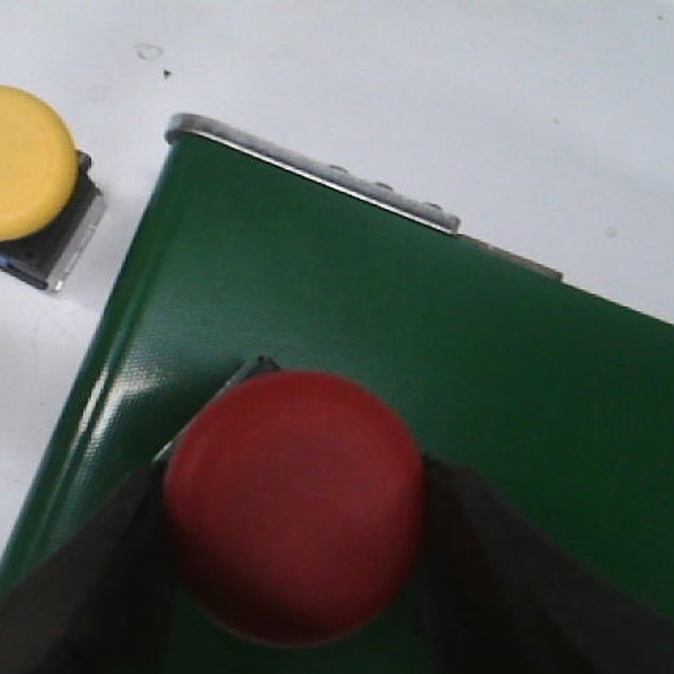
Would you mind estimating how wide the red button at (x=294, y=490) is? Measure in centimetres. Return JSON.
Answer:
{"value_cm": 3.9}
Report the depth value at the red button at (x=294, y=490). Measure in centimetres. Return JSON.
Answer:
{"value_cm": 11.5}
